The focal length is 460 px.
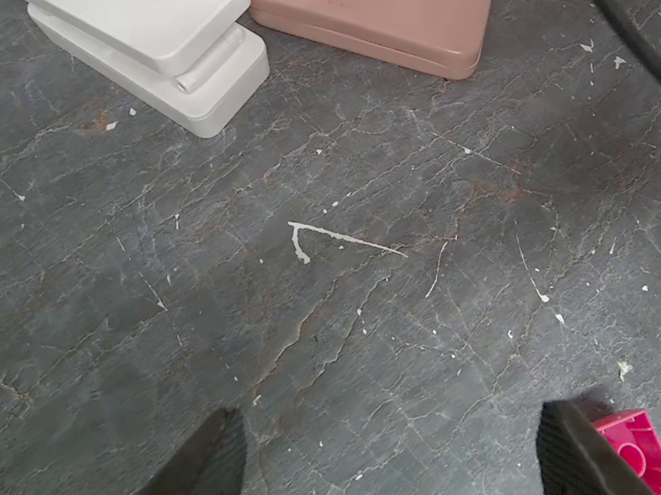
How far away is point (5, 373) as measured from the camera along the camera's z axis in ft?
0.825

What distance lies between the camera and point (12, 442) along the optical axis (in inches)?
9.55

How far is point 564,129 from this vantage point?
275 millimetres

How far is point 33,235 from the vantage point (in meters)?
0.271

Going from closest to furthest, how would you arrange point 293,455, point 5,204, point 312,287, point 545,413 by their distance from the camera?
1. point 545,413
2. point 293,455
3. point 312,287
4. point 5,204

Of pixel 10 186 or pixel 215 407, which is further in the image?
pixel 10 186

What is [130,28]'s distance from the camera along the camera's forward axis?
9.11 inches

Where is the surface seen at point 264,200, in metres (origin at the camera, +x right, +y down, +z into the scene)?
(-0.036, -0.027, 0.270)

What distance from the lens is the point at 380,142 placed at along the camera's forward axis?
0.913 feet

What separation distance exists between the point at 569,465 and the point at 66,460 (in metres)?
0.229

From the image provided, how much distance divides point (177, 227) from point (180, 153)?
0.044 metres

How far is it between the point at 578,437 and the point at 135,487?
210 mm

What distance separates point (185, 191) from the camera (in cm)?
27.4

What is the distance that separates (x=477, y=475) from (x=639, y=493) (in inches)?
6.67

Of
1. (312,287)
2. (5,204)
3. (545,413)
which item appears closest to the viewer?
(545,413)

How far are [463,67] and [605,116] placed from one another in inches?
3.98

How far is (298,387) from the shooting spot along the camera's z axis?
0.790 ft

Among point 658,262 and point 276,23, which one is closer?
point 658,262

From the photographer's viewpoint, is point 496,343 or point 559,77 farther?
point 559,77

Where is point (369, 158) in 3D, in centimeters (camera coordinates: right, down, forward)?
(2.5, -5.2, 27.6)

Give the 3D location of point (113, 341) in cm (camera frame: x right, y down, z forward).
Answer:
(-10.4, 4.1, 25.3)

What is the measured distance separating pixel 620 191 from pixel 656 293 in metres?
0.059

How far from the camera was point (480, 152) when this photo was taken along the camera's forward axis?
27.3cm
